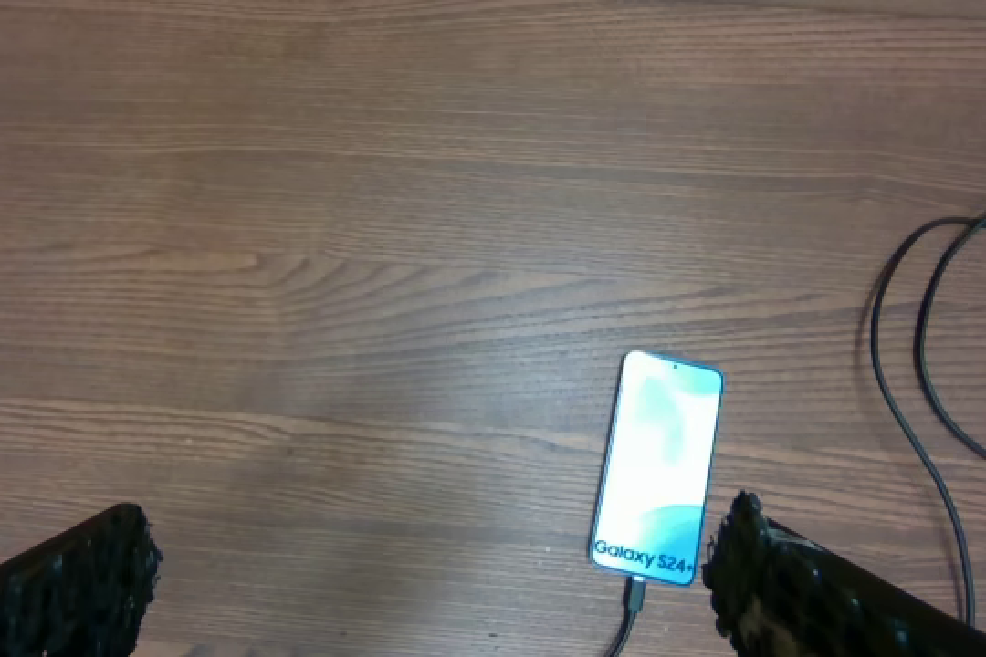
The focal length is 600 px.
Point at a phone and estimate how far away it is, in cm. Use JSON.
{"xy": [654, 482], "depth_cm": 42.9}
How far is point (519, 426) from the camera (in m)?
0.442
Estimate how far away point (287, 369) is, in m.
0.448
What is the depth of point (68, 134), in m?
0.482
